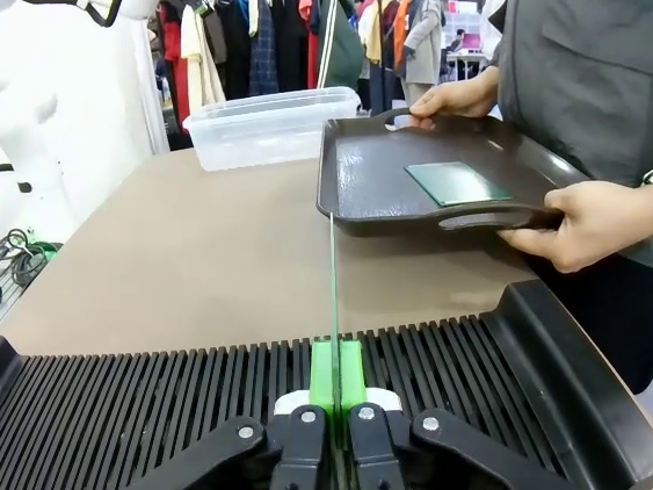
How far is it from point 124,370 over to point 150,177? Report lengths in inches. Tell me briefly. Roughly 23.6 in in a straight line.
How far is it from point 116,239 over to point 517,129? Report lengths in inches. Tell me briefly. Roughly 23.2 in in a straight line.
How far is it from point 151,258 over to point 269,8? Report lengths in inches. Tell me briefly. Roughly 64.1 in in a straight line.
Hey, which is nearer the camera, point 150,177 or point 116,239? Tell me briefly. Point 116,239 sits closer.
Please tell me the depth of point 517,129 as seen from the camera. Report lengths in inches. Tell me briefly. I'd say 21.1 in.
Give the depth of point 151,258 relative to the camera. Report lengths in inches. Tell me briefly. Looks like 19.1 in.
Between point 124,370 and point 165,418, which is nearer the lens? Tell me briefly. The closer one is point 165,418.
